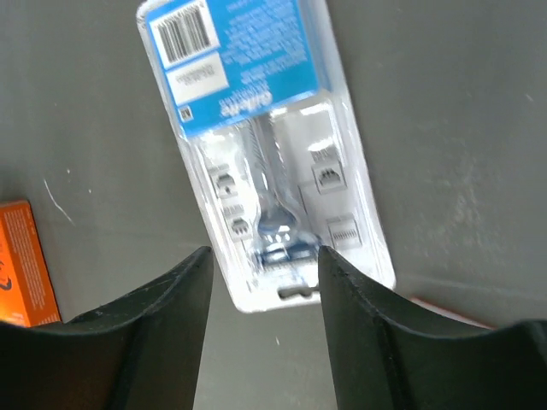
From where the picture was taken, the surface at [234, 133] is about 8 inches away.
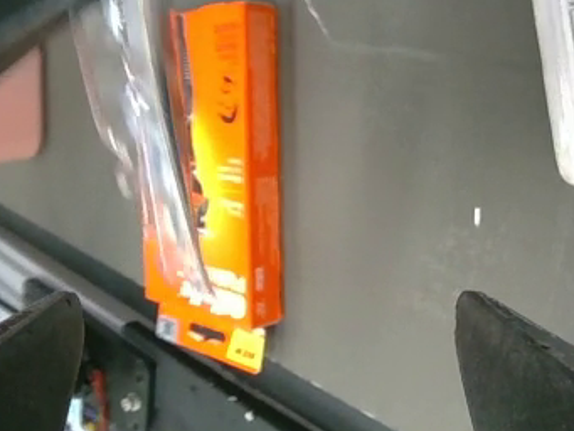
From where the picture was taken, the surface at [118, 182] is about 19 inches away.
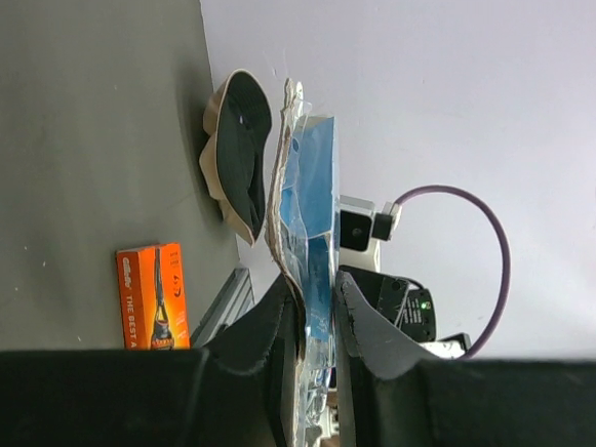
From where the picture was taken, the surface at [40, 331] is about 12 inches away.
